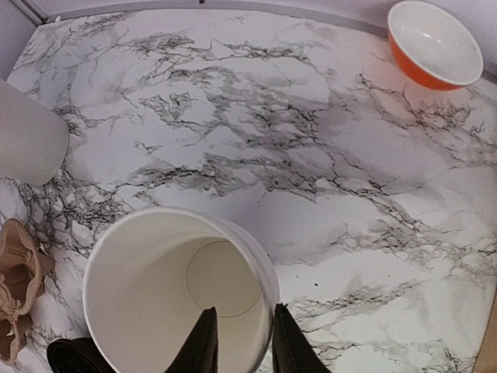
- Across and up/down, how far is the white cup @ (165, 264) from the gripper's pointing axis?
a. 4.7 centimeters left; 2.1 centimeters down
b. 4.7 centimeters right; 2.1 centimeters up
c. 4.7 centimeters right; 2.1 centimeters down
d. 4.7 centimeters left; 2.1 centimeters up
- a
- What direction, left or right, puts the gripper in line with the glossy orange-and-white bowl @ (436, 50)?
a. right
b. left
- a
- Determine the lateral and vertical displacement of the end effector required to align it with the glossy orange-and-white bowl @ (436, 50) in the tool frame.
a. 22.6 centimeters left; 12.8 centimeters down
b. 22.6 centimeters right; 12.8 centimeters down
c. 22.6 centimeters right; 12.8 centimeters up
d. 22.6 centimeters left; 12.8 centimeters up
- c
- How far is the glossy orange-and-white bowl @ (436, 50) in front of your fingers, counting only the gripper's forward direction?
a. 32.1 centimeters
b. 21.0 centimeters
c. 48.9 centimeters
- b
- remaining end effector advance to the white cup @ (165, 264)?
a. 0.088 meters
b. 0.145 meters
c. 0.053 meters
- c
